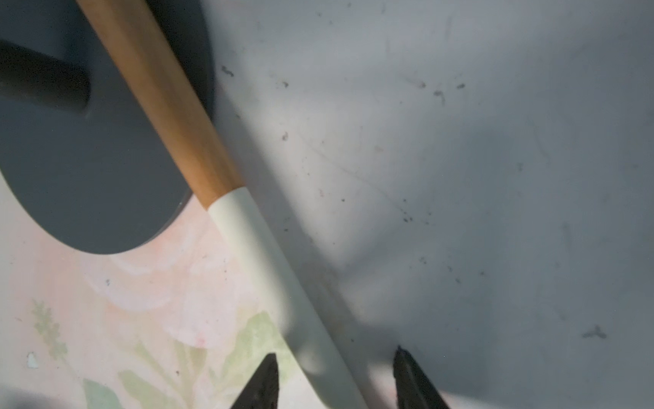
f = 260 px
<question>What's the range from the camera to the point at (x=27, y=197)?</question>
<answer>~14.1 cm.</answer>
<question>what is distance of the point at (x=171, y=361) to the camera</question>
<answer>~12.6 cm.</answer>
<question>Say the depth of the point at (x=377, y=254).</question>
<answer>~9.3 cm.</answer>
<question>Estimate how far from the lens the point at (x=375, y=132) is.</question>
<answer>~8.9 cm.</answer>
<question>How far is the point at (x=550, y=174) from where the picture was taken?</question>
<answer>~7.7 cm.</answer>
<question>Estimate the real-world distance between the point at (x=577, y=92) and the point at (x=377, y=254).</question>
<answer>~7.3 cm.</answer>
